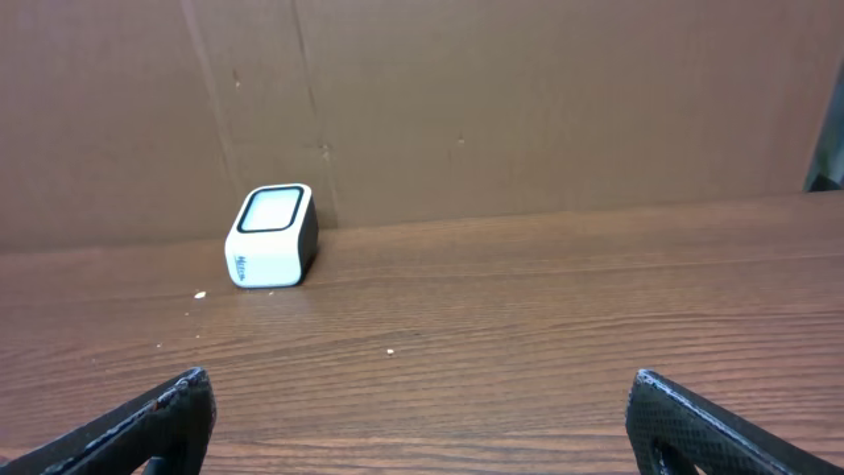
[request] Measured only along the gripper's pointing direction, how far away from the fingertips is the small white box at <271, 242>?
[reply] 372 millimetres forward.
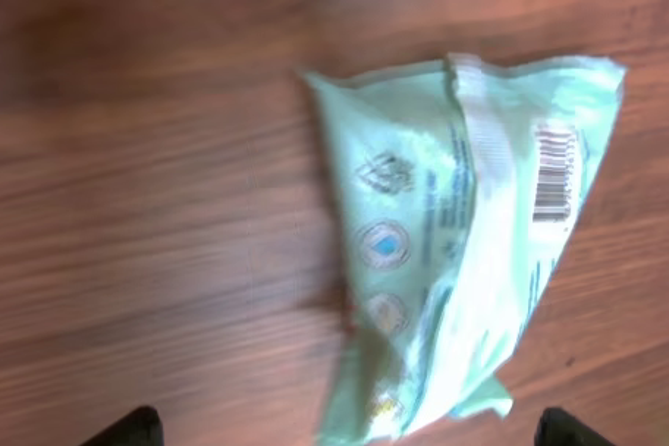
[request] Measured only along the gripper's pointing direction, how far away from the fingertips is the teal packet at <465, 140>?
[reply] 40 millimetres forward.
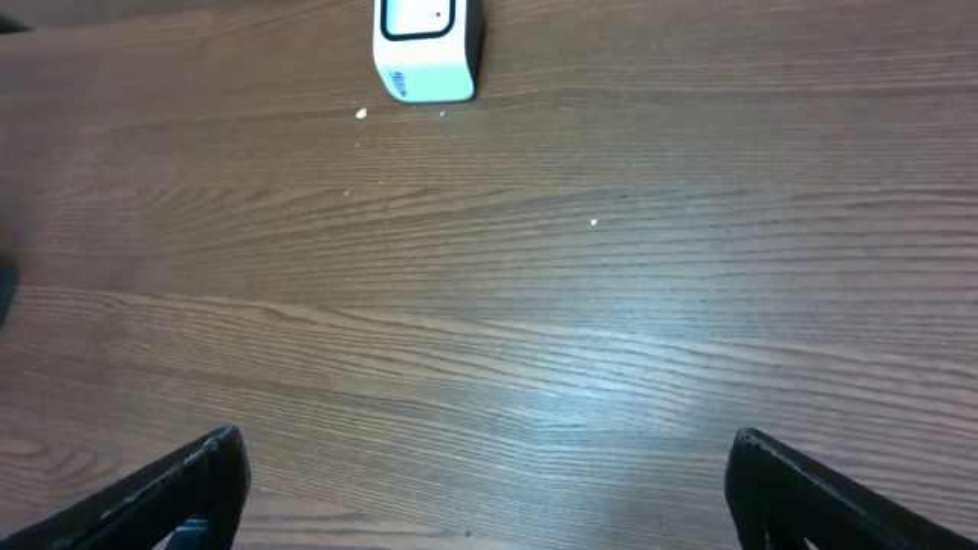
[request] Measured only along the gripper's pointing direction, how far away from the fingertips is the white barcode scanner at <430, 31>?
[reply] 411 millimetres forward.
